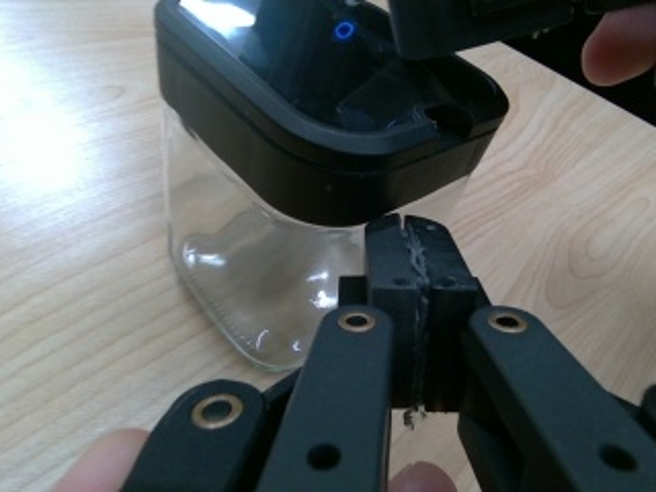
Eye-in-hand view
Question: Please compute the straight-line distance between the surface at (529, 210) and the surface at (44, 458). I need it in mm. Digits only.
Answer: 234

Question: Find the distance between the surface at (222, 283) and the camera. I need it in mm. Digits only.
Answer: 157

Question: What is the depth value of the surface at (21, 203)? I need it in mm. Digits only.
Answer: 168

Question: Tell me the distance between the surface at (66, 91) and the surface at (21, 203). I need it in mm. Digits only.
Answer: 83

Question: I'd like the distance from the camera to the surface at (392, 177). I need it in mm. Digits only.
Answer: 91

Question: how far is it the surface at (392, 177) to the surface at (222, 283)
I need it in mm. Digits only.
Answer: 87

